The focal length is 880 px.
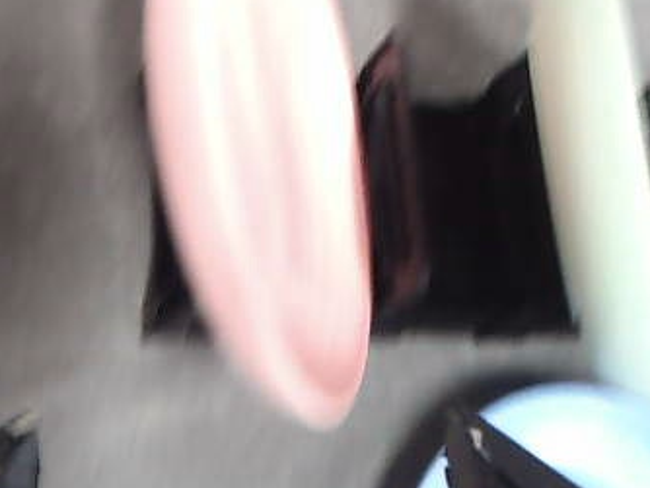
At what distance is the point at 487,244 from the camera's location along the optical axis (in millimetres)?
418

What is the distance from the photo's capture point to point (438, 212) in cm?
41.7

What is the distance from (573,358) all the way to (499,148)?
0.362ft

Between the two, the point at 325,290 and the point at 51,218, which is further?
the point at 51,218

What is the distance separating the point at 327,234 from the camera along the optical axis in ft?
1.020

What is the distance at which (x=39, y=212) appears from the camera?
0.356m

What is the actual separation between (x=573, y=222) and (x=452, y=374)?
0.122 meters

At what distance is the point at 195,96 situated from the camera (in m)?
0.228

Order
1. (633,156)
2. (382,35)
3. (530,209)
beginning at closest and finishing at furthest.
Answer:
(633,156) → (530,209) → (382,35)

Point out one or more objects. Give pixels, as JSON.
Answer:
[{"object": "pink plate", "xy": [259, 131]}]

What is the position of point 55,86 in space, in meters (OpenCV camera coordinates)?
(-0.117, -0.069, 0.374)

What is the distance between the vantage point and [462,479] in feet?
0.374

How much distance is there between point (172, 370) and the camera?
36.1cm

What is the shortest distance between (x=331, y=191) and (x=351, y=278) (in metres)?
0.035

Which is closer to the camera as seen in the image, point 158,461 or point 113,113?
point 158,461

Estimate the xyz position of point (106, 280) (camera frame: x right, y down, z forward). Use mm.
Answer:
(-91, 15, 360)

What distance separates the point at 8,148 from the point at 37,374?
0.095 meters

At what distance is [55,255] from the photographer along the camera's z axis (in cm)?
35.4
